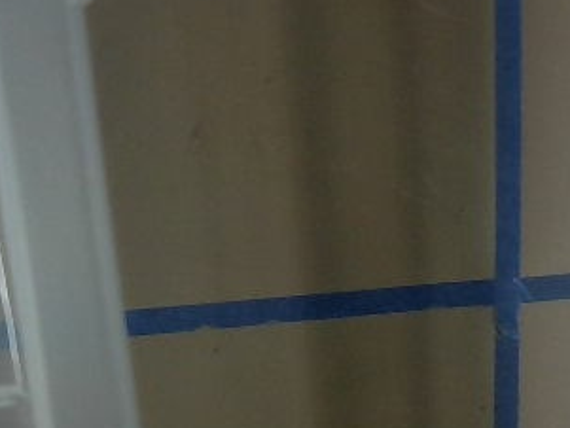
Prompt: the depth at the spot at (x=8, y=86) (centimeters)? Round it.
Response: about 29 centimetres

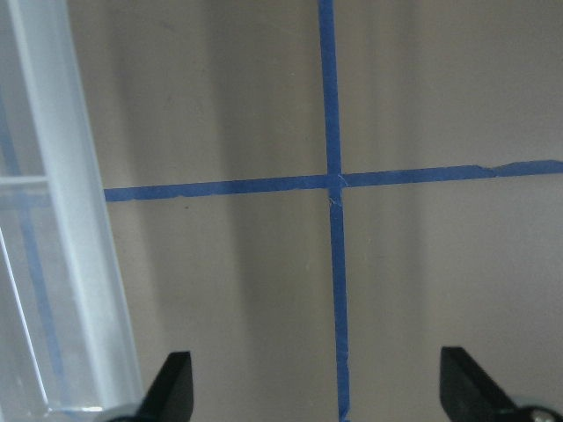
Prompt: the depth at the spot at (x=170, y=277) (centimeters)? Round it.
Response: about 32 centimetres

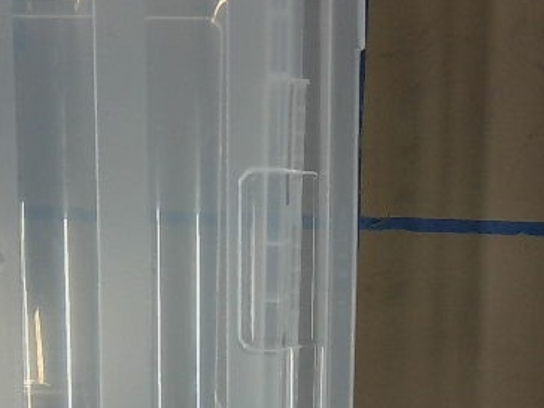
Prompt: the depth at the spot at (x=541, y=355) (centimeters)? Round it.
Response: about 50 centimetres

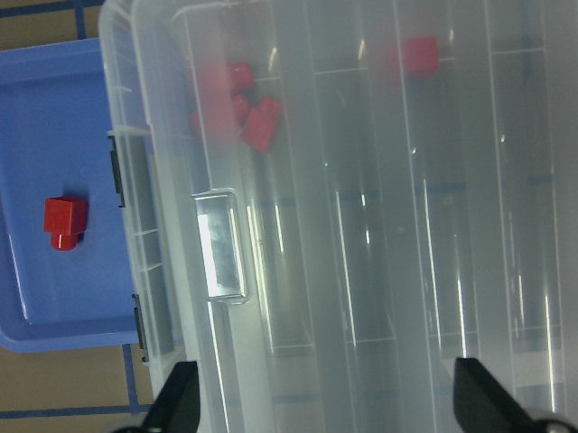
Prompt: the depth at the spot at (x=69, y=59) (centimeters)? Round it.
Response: about 45 centimetres

